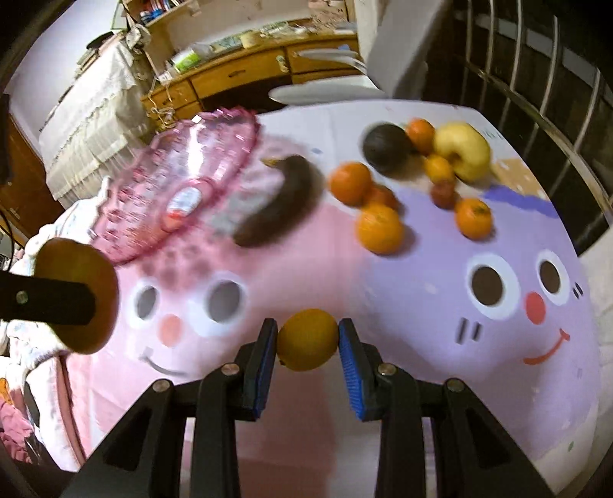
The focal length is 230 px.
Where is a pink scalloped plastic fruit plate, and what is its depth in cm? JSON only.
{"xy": [183, 180], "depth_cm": 31.7}
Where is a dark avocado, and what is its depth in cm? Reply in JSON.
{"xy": [387, 148], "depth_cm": 21.1}
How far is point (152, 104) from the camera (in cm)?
84.5
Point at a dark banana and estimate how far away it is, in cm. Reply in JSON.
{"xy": [275, 207], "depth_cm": 22.0}
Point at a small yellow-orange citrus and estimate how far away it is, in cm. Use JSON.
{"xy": [308, 339], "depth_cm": 11.3}
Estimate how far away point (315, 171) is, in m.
0.271
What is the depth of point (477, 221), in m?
0.170
